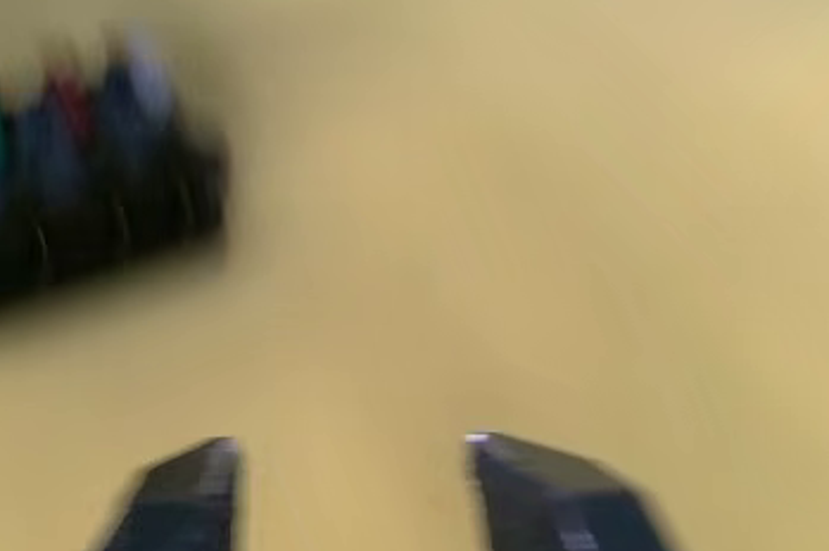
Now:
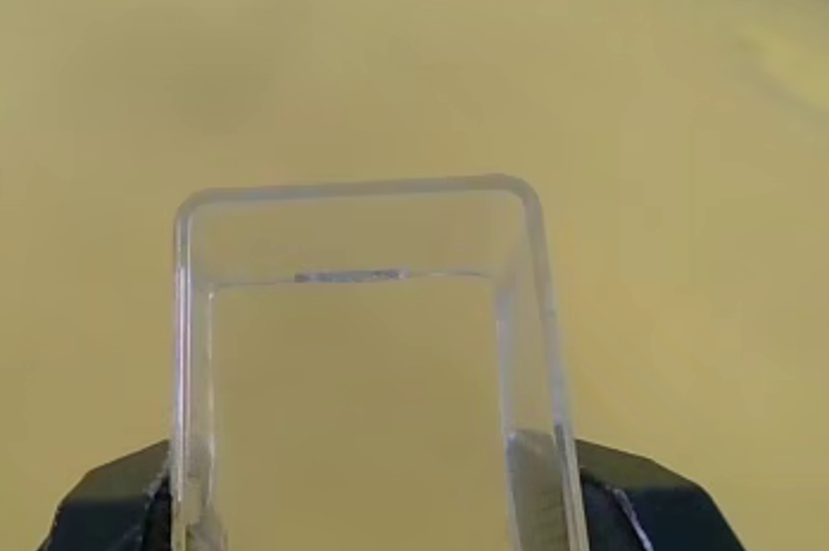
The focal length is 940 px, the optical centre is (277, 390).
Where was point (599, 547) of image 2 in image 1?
on the gripper
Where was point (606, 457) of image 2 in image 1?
on the gripper
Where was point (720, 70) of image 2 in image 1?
out of view
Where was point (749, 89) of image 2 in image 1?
out of view
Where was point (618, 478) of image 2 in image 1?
on the gripper
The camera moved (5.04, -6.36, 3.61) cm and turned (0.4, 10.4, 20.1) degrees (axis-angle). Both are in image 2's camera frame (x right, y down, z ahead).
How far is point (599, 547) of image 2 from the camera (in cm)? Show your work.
Match in image 1: it moves with the camera, so can't triangulate
Estimated depth ≈ 7.9 cm
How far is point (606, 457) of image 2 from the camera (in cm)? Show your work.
Match in image 1: it moves with the camera, so can't triangulate
Estimated depth ≈ 8.7 cm
